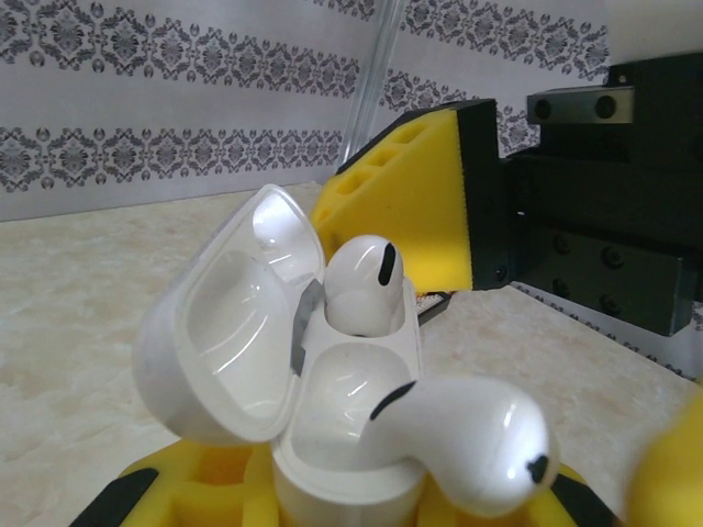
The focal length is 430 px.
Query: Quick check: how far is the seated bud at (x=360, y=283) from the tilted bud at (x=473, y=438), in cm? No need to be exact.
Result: About 4cm.
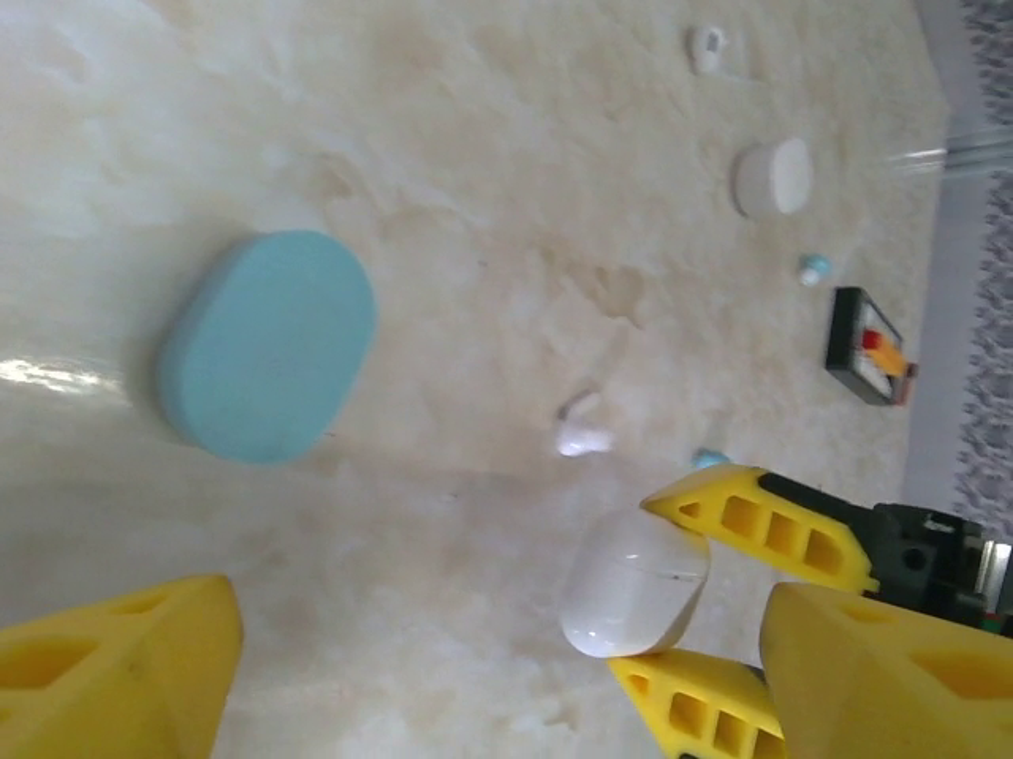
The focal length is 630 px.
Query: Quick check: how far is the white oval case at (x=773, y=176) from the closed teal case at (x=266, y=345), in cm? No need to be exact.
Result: About 30cm.
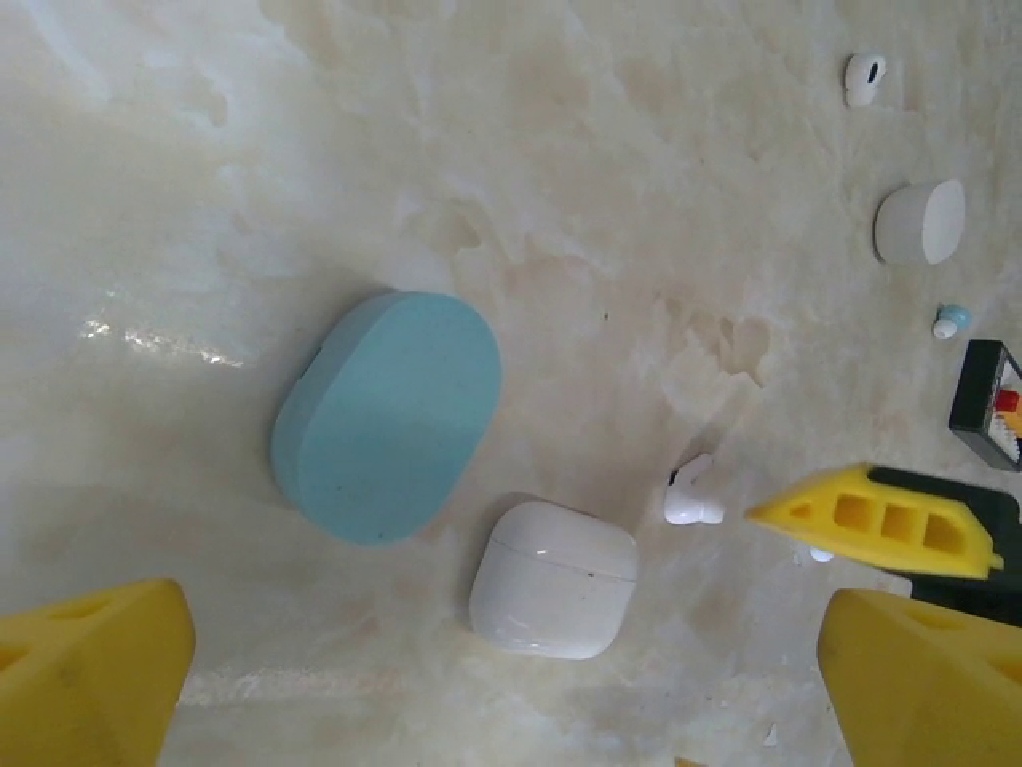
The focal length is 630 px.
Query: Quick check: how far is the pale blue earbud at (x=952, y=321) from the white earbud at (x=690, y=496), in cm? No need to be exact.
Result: About 28cm.
